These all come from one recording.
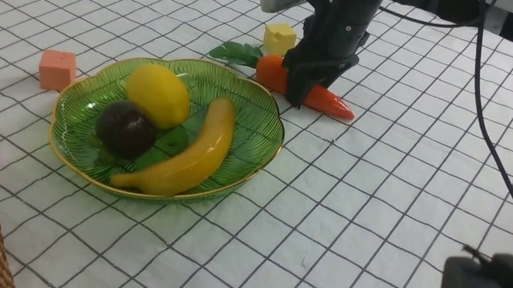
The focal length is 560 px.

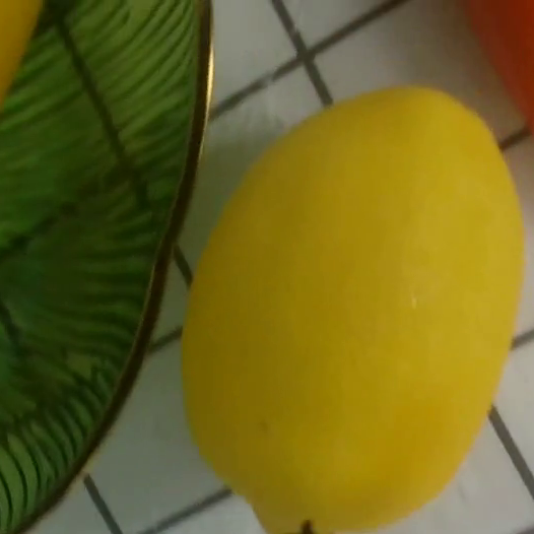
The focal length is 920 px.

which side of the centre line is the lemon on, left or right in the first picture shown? left
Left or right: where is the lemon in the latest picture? right
